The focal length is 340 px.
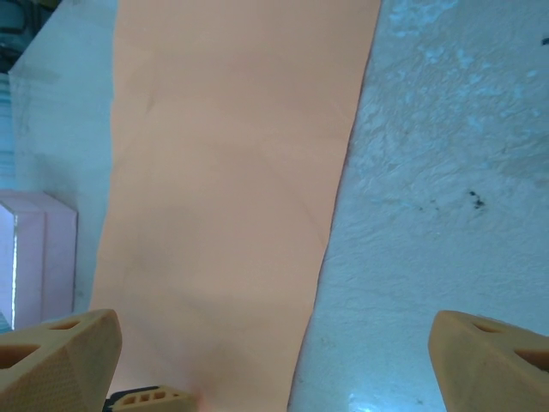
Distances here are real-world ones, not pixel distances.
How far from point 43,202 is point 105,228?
0.120 metres

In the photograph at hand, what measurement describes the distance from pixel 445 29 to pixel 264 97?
0.115 m

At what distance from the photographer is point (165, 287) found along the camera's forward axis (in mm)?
318

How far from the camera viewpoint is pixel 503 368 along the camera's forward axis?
0.066 metres

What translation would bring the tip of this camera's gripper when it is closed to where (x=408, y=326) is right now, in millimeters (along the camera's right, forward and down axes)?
(70, 82, 30)

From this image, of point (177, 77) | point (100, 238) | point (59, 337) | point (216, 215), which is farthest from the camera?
point (100, 238)

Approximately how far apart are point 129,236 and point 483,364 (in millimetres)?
348

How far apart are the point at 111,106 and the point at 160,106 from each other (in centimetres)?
10.3

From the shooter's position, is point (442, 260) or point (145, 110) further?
point (145, 110)

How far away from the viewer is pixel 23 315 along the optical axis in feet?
1.392

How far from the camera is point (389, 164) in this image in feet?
0.590

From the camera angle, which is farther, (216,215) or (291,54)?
(216,215)

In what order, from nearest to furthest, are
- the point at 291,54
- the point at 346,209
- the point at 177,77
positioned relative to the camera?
the point at 346,209 → the point at 291,54 → the point at 177,77

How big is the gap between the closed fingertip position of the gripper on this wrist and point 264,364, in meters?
0.167

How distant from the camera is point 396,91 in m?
0.176

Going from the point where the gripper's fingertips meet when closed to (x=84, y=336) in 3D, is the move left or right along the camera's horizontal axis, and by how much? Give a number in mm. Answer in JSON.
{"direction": "left", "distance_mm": 45}

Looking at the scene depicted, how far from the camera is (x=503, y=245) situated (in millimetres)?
148

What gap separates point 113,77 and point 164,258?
8.42 inches

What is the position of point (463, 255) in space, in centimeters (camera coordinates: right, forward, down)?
(9.0, 15.8, 2.4)

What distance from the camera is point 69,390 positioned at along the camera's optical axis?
0.074 metres

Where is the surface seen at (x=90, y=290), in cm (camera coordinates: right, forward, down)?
(-23.3, 42.9, 11.1)

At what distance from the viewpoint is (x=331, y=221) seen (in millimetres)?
203

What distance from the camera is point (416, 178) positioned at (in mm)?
171

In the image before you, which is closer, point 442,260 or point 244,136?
point 442,260

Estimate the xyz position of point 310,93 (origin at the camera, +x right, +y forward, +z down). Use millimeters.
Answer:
(23, 210, -68)

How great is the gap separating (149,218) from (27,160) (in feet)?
1.359

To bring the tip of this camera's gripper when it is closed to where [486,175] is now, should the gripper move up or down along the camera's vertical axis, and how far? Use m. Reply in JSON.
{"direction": "up", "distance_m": 0.047}
